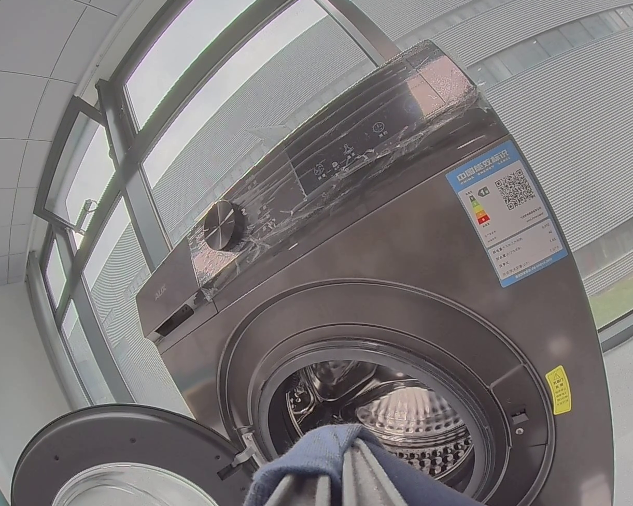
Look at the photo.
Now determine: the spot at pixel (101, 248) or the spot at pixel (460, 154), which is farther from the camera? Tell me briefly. Looks like the spot at pixel (101, 248).
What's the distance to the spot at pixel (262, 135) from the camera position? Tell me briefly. 1260 mm from the camera.
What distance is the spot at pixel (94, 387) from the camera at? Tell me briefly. Looks like 2187 mm.
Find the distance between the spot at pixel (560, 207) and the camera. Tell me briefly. Around 742 mm.
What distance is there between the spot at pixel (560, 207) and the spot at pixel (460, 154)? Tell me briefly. Looks like 911 mm.
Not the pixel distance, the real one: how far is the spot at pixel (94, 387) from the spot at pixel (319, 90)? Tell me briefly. 3382 mm or so.
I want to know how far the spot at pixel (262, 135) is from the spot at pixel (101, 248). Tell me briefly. Around 1798 mm.
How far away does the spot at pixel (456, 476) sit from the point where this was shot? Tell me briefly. 272 mm from the camera.
